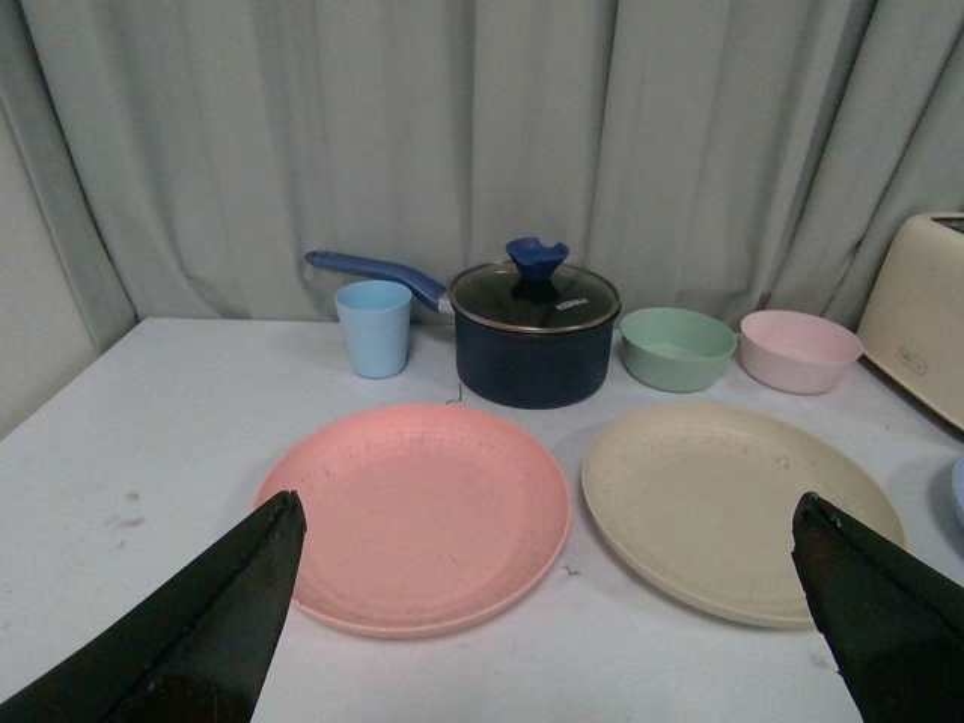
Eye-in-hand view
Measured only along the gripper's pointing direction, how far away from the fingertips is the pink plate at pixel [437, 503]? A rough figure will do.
11 inches
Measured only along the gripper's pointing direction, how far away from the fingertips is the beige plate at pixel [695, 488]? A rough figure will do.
11 inches
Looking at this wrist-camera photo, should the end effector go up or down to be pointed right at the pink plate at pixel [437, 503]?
down
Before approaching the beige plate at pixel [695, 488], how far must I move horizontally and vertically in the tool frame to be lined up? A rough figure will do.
right by 6 inches and down by 10 inches
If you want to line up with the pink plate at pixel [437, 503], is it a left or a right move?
left
